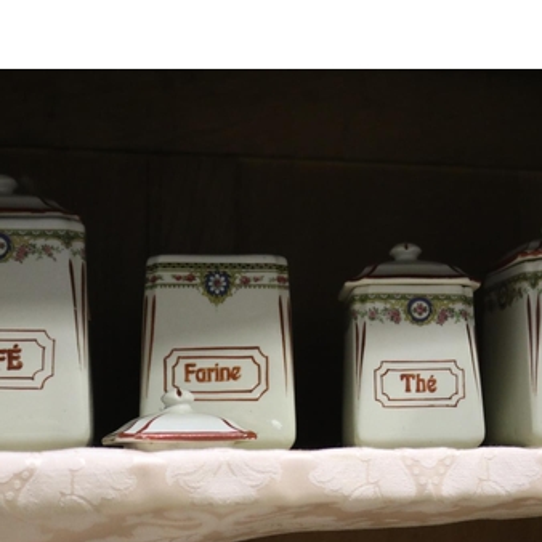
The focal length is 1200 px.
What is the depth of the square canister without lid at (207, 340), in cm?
84.8
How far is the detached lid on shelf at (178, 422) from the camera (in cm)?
76.0
